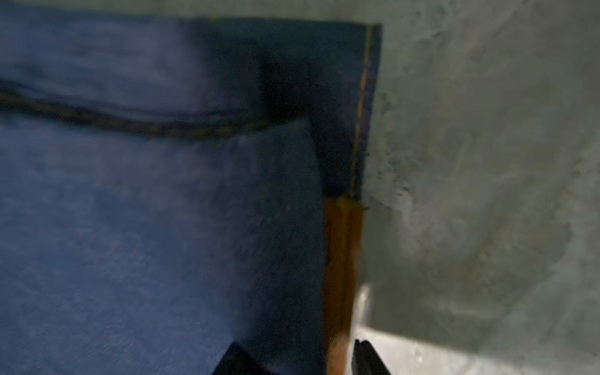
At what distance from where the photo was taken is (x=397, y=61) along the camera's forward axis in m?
0.079

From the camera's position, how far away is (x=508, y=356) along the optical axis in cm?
8.9

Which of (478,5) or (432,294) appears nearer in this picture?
(478,5)

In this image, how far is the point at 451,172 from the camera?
0.081m

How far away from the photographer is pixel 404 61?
78 mm

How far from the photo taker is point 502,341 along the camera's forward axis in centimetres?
8.8

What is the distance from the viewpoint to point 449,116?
0.078 m

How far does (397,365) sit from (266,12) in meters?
0.119

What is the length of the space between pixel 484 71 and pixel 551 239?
46 mm

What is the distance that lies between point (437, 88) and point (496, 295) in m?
0.060

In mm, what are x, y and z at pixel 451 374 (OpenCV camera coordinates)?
(51, 59, 97)

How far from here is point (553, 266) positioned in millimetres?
78

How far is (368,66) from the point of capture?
0.081 m

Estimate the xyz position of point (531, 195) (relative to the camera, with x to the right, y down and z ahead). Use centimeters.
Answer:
(6.1, 0.2, 7.6)

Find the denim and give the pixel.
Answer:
(77,228)

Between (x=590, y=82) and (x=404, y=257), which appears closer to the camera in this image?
(x=590, y=82)
